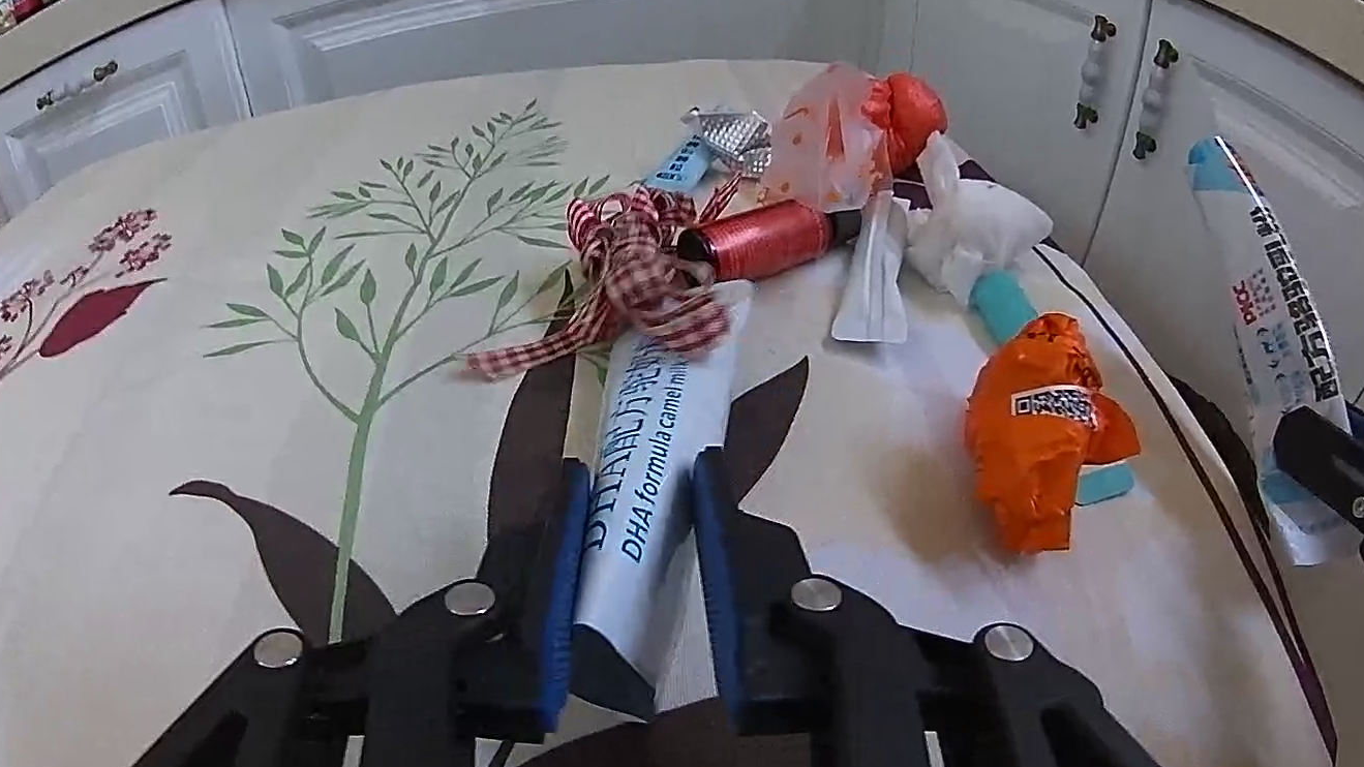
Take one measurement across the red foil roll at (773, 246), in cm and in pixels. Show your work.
Physical span ≈ 2.4 cm
Edges: (762, 206), (781, 274)
Apparent span = √((781 − 762)² + (274 − 206)²) = 71 px
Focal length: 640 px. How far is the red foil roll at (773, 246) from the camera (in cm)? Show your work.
Distance = focal length × physical span ÷ apparent span = 640 × 2.4 ÷ 71 = 21.6 cm
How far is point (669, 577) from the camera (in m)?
0.10
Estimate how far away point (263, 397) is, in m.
0.18
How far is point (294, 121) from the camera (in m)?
0.41
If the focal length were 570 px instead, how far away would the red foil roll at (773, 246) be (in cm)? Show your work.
Distance = focal length × physical span ÷ apparent span = 570 × 2.4 ÷ 71 = 19.3 cm
